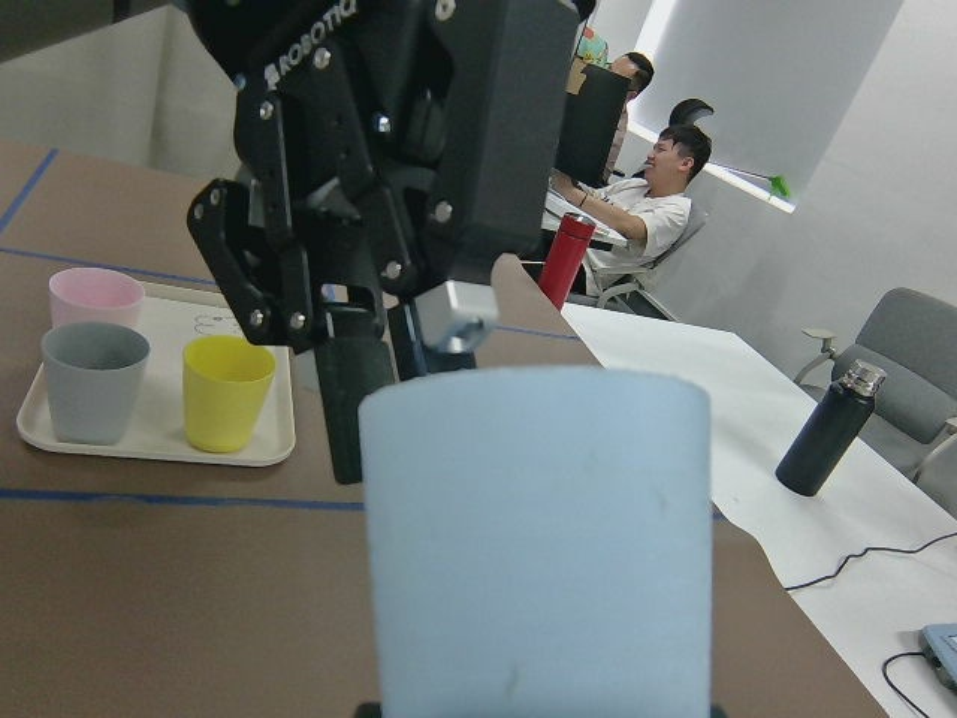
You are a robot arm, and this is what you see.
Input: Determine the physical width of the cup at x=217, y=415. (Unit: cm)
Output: ~6.6 centimeters.
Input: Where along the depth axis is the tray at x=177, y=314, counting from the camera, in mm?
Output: ~786 millimeters.
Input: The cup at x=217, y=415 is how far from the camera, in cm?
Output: ~57.7 centimeters.
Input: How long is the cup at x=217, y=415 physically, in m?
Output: ~0.102 meters.
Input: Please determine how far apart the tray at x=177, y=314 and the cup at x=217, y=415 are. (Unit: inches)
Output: ~10.3 inches.
